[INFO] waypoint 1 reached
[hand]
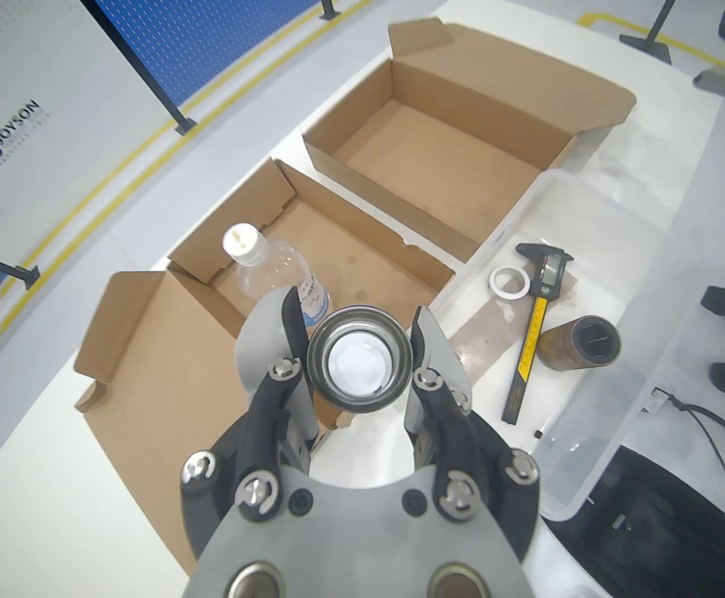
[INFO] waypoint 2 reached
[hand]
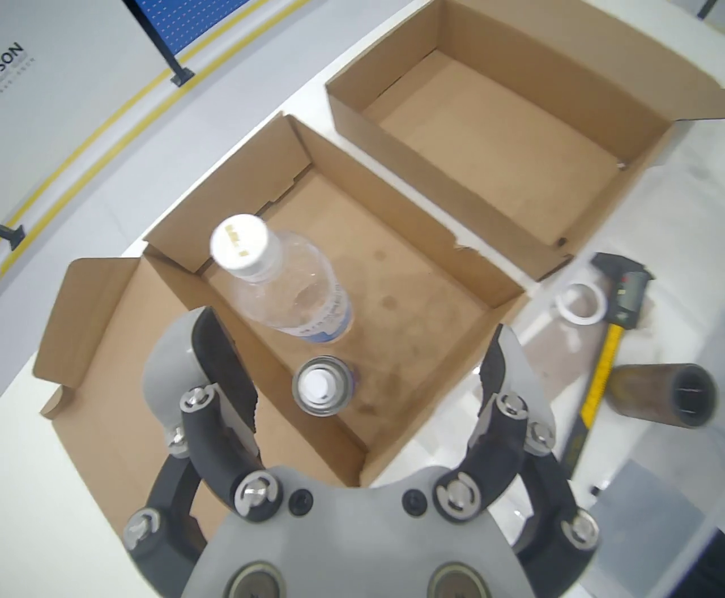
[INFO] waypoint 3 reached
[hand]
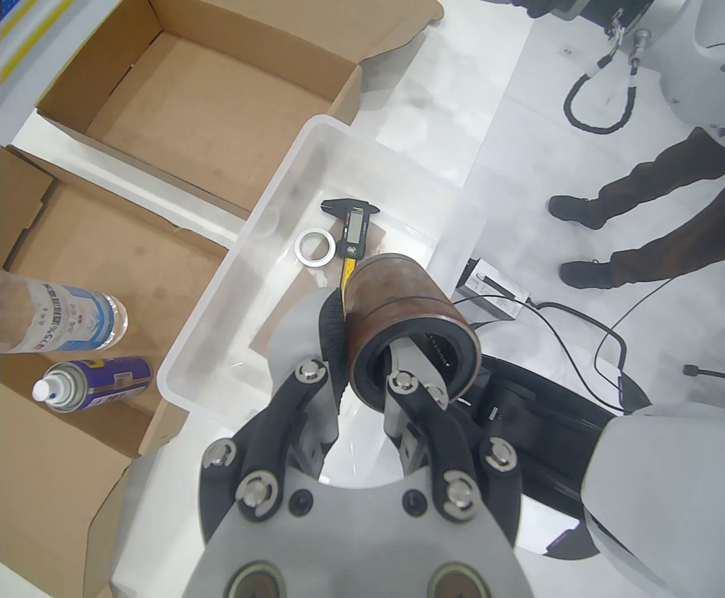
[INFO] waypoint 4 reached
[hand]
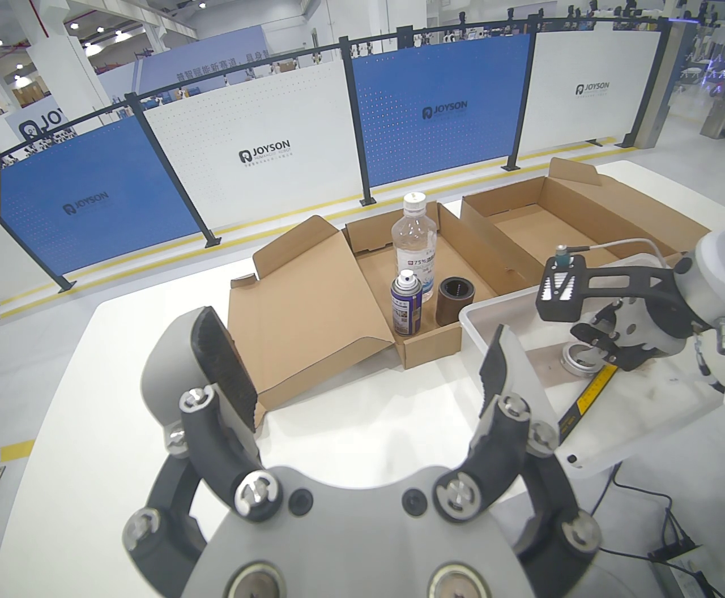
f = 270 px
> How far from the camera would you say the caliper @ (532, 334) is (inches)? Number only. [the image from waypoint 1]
12.8
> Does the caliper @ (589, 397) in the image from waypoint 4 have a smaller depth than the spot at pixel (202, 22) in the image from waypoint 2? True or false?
True
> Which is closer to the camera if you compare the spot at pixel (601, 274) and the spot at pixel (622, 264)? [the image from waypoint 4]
spot at pixel (601, 274)
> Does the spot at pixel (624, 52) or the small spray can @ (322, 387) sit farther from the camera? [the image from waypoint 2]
spot at pixel (624, 52)
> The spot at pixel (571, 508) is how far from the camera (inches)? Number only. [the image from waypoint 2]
2.6
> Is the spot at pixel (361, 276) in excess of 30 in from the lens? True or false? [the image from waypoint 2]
False
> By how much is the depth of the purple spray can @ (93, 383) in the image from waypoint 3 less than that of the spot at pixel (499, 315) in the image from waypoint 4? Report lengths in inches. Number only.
5.1
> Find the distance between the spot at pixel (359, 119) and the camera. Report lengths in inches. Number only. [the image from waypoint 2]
11.3
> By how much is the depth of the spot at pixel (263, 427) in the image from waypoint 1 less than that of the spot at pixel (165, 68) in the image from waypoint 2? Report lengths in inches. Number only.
58.8
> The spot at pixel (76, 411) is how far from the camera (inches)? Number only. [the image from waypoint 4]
17.0
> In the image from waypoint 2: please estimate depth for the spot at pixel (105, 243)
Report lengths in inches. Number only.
56.6
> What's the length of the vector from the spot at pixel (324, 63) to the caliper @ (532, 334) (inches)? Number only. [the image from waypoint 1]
93.3
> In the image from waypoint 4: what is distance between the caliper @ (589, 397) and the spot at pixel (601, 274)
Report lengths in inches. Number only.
6.8
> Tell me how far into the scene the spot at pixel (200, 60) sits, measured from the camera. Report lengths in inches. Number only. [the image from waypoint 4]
84.1
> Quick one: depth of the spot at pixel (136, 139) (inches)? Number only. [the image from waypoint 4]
73.9
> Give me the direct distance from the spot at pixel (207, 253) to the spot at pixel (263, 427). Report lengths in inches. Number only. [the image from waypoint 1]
15.2
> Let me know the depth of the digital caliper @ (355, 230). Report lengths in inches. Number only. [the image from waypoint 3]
13.0
